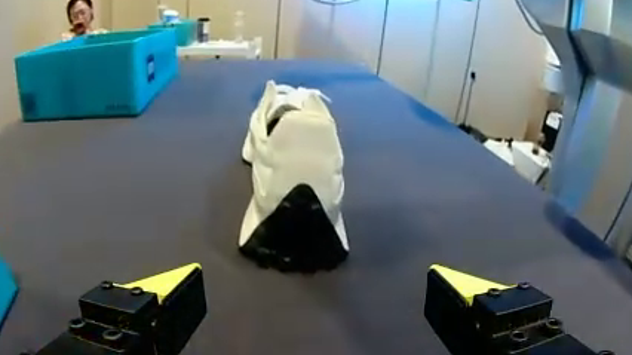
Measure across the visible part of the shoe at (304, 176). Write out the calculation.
Real size ≈ 7.1 cm
Endpoints: (251, 174), (343, 179)
Size in pixels = √((343 - 251)² + (179 - 174)²) = 92 px
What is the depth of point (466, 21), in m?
2.183
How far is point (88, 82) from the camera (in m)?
0.455
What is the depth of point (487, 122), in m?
2.539
